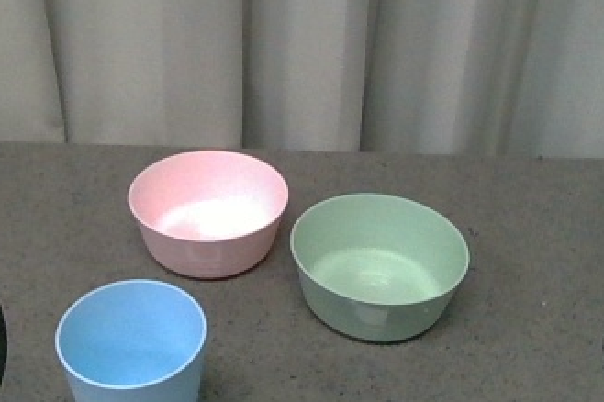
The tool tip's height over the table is 28.0cm.
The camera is 34.9cm above the table.
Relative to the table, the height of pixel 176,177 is 3.3cm.
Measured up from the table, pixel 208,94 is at 5.6cm.
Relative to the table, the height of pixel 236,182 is 2.7cm.
